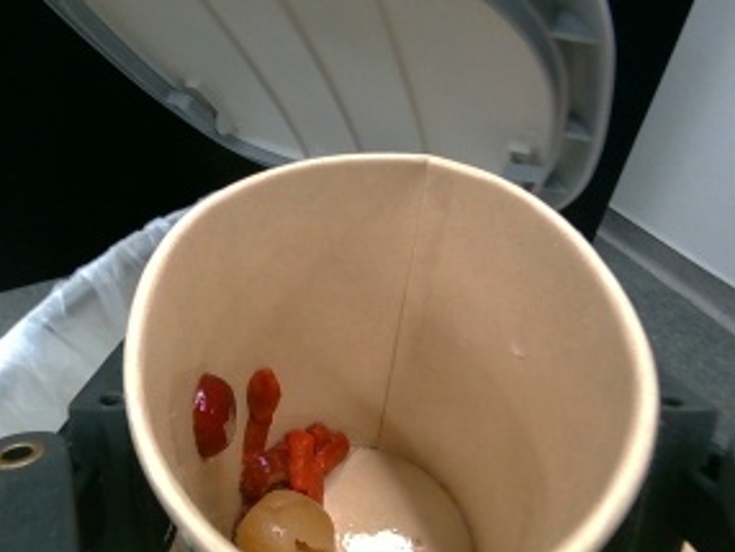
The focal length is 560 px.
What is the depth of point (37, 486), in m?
0.060
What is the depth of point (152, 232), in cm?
27.7
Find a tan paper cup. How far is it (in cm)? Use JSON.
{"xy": [379, 276], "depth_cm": 12.6}
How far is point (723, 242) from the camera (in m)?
1.393
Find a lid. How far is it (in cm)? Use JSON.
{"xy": [463, 80], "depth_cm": 17.4}
